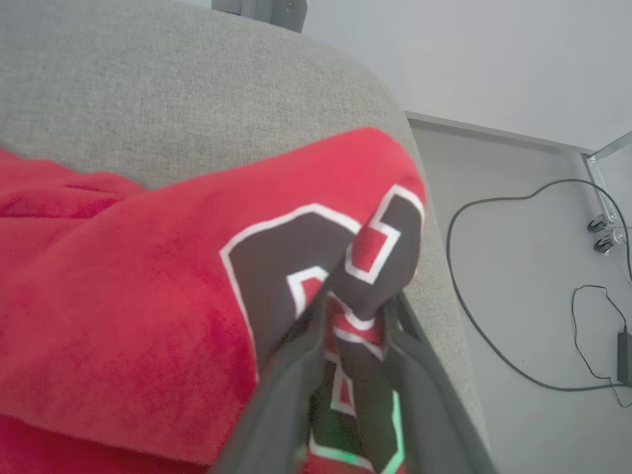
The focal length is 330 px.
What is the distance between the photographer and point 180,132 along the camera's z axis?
0.683ft

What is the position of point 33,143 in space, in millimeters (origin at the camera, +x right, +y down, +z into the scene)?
(-149, -50, 178)

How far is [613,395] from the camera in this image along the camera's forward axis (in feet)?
2.513

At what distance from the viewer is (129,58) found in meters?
0.221

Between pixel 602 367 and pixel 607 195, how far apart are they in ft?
1.784

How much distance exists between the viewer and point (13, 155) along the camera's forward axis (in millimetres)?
171

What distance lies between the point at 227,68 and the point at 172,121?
0.052 meters

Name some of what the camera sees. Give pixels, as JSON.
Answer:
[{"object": "red garment", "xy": [91, 295]}]

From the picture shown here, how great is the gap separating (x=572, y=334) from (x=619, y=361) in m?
0.187

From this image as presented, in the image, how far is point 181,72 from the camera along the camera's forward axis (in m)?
0.226

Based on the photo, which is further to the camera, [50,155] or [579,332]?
[579,332]

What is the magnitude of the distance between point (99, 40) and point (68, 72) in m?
0.035

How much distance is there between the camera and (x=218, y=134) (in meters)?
0.215

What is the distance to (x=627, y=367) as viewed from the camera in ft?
2.622

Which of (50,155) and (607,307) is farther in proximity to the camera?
(607,307)

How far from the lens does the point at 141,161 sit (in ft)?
0.627

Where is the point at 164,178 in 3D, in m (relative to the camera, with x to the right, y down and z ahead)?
(-0.085, -0.033, 0.191)
